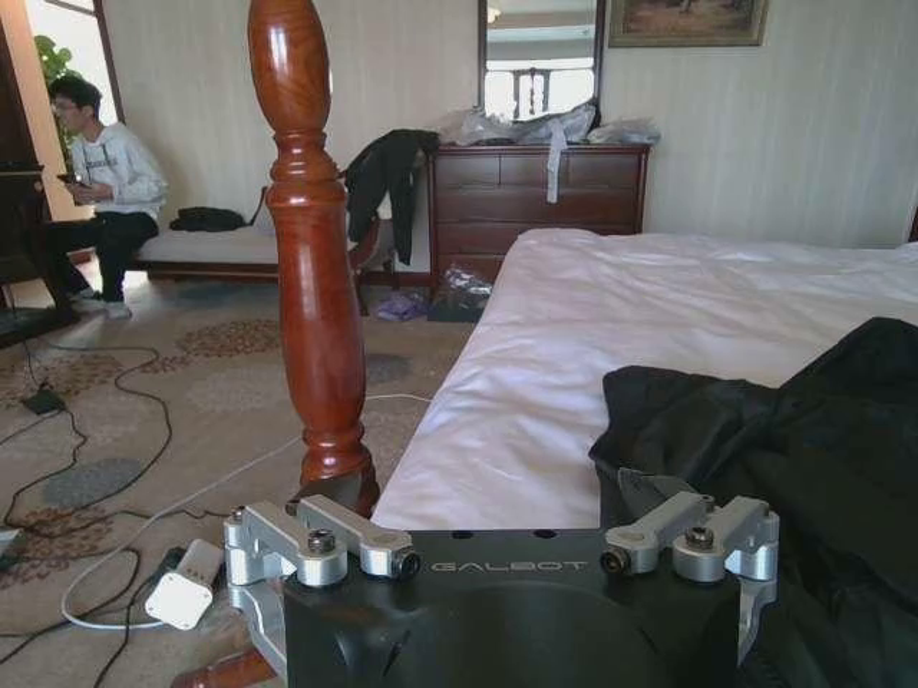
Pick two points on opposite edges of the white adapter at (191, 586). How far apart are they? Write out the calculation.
True size ≈ 9.8 cm
Edge pixels: (169, 571), (212, 600)
Apparent size = √((212 − 169)² + (600 − 571)²) = 52 px
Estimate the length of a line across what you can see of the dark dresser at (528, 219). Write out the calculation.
True size ≈ 114.2 cm
Edge pixels: (431, 220), (641, 218)
Apparent size = √((641 − 431)² + (220 − 218)²) = 210 px
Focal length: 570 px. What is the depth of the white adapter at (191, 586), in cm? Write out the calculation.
Depth = focal length × true size ÷ apparent size = 570 × 9.8 ÷ 52 = 107.4 cm
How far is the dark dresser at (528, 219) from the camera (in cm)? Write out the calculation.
Depth = focal length × true size ÷ apparent size = 570 × 114.2 ÷ 210 = 310.0 cm
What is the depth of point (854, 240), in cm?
330.7
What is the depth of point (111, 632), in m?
1.082
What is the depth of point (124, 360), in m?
2.461
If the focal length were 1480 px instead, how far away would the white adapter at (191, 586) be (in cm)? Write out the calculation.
Depth = focal length × true size ÷ apparent size = 1480 × 9.8 ÷ 52 = 278.9 cm
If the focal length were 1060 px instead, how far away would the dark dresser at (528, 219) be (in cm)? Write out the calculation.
Depth = focal length × true size ÷ apparent size = 1060 × 114.2 ÷ 210 = 576.4 cm
